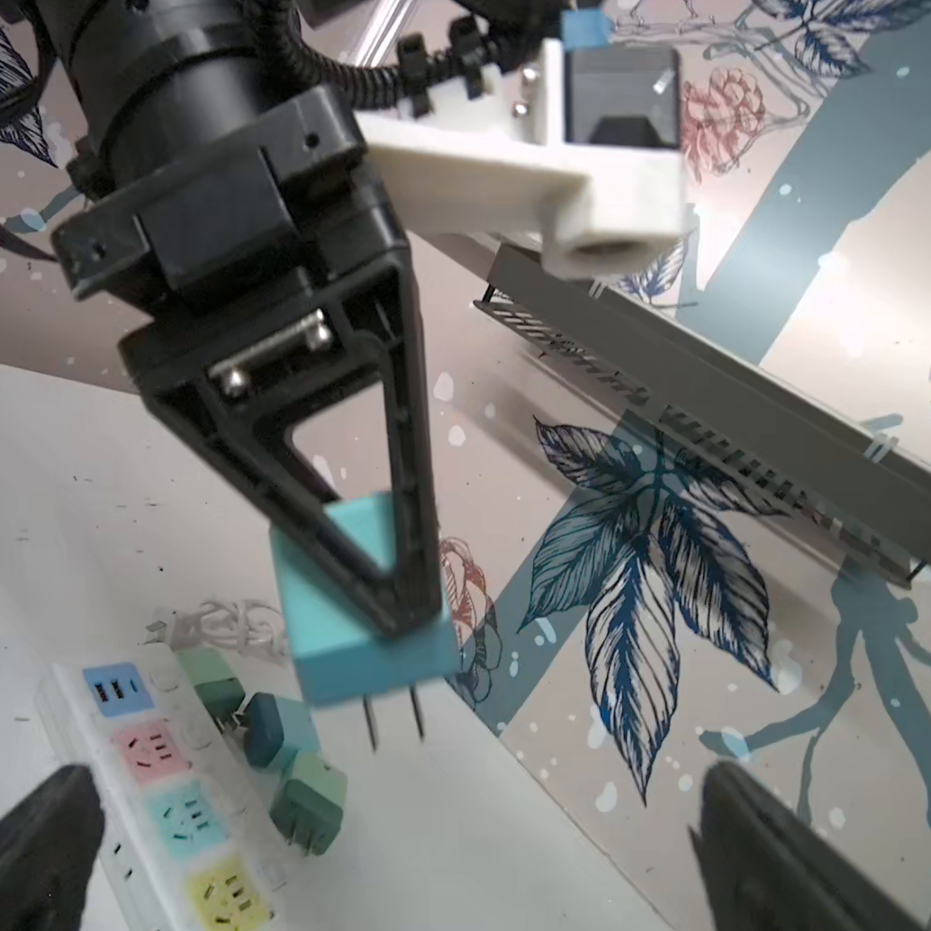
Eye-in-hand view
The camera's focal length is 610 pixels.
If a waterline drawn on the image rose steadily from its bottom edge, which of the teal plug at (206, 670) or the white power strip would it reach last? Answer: The teal plug
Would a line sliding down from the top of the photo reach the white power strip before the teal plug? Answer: No
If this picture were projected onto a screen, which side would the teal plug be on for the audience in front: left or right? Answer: Left
